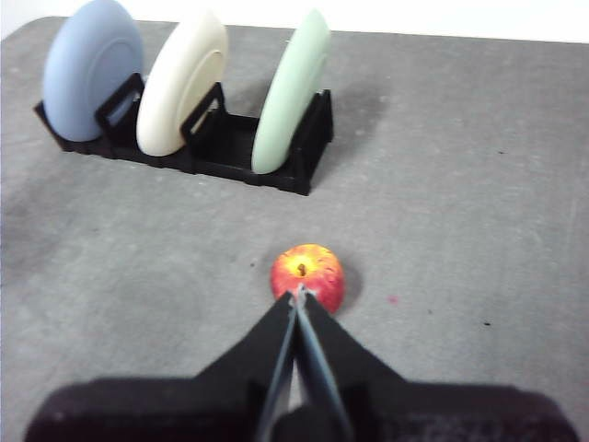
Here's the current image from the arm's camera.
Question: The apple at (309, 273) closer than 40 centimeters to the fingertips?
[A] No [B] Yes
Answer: [B] Yes

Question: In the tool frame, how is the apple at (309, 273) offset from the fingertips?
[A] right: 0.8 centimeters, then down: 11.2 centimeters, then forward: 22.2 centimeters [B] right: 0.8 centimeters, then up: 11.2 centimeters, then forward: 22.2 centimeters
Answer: [A] right: 0.8 centimeters, then down: 11.2 centimeters, then forward: 22.2 centimeters

